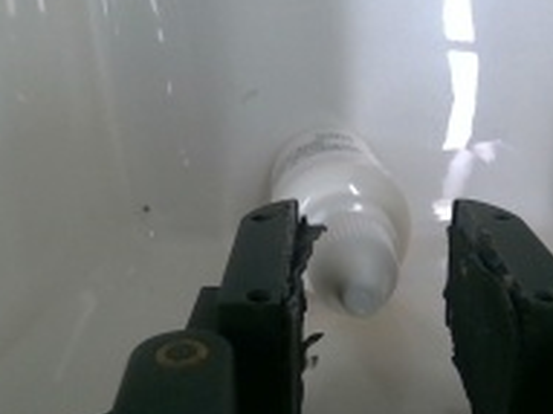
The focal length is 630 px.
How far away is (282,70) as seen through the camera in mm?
171

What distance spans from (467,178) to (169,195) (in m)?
0.09

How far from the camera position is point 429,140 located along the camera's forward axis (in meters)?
0.17

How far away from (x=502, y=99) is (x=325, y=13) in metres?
0.05

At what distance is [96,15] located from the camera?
0.17 metres

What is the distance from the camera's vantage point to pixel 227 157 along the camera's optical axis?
0.584ft

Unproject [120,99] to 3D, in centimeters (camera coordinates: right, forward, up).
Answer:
(-4.2, 17.5, 2.9)

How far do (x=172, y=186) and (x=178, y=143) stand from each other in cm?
1.3

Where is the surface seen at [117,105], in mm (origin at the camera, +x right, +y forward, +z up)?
(-43, 175, 27)

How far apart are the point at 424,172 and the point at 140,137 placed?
0.262 feet

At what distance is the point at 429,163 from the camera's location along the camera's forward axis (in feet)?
0.58

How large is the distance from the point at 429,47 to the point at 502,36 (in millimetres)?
20

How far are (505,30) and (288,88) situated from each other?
0.200ft

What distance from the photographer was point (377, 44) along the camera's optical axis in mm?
169

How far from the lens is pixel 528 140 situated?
0.17m

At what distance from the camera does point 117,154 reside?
7.01 inches

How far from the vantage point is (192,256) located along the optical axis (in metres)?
0.18

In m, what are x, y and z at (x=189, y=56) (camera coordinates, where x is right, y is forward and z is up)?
(-0.023, 0.171, 0.040)
